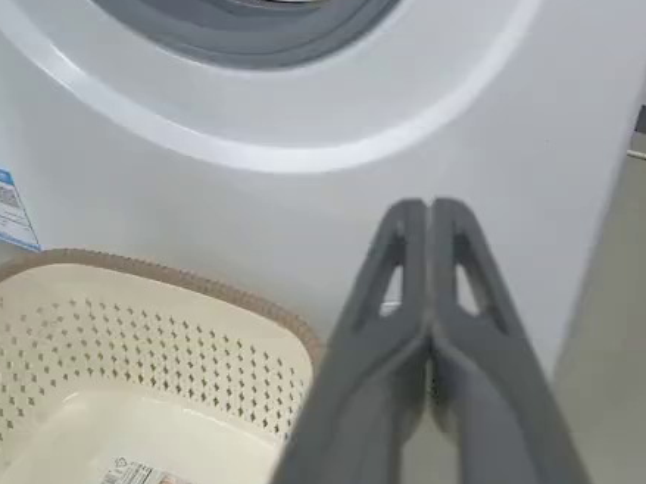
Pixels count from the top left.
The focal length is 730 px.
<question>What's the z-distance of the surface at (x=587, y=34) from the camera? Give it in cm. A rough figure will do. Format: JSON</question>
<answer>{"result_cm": 37}</answer>
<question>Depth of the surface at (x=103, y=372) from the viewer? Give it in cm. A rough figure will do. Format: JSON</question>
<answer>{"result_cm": 69}</answer>
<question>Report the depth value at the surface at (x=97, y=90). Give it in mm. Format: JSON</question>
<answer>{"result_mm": 596}</answer>
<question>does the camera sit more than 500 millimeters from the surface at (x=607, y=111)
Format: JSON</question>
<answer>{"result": false}</answer>
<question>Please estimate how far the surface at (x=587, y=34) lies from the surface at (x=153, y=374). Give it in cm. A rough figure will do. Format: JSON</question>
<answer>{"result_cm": 48}</answer>
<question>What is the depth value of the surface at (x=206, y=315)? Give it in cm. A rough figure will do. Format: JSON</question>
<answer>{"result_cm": 61}</answer>
